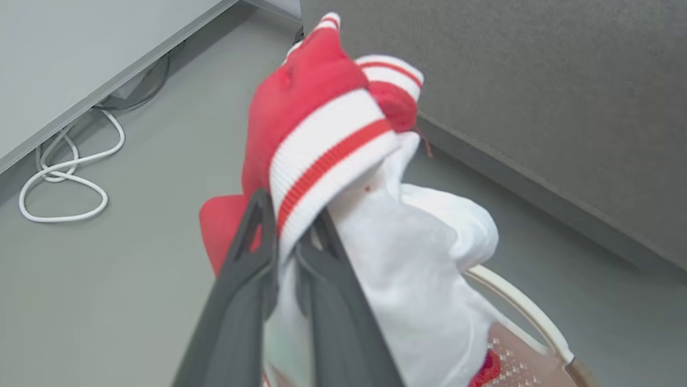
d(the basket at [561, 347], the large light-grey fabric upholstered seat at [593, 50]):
20.4 cm
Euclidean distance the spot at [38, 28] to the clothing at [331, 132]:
57.7 cm
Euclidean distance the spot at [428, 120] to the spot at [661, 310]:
31.6 cm
